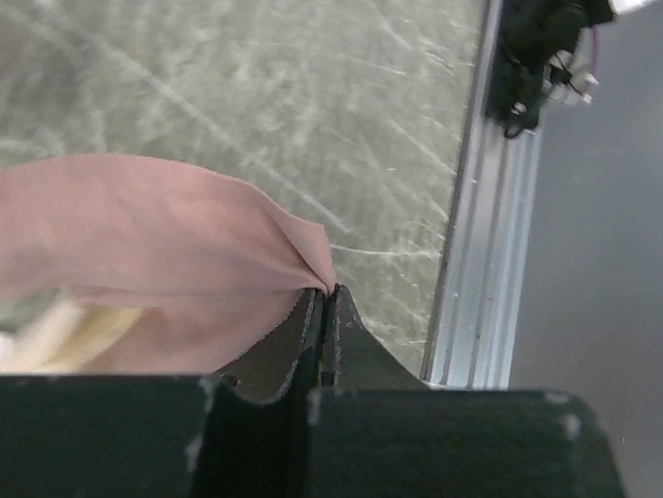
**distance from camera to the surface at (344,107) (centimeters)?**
49.5 cm or so.

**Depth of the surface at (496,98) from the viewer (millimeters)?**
It's about 536 mm away.

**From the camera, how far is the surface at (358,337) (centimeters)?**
It's 10.0 cm away.

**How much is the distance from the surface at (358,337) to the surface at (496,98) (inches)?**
It's about 20.1 in.

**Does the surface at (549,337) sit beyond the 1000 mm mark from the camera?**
No.

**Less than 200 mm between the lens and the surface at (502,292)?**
No.

